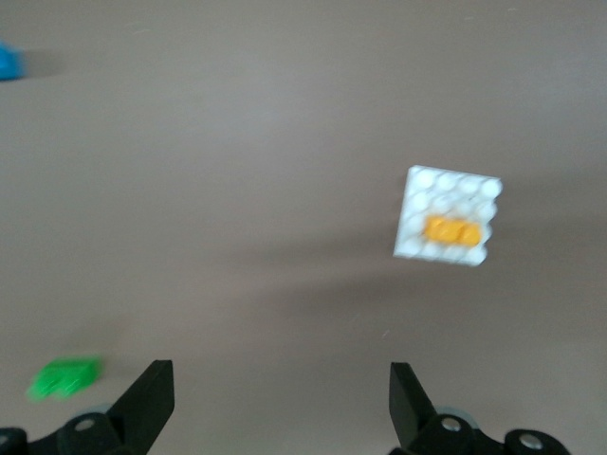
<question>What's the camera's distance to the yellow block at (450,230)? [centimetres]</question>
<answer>about 48.3 centimeters</answer>
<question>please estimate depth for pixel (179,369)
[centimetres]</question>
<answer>about 54.9 centimeters</answer>
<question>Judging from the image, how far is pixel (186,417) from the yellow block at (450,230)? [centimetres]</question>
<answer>about 48.2 centimeters</answer>
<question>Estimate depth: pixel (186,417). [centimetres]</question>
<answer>about 56.6 centimeters</answer>
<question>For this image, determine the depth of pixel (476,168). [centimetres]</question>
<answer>about 51.4 centimeters</answer>
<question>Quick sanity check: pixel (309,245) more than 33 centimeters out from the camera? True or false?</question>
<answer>true</answer>
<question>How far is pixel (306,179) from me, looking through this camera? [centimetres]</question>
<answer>about 50.6 centimeters</answer>
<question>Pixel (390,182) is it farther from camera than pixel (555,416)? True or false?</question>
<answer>false</answer>
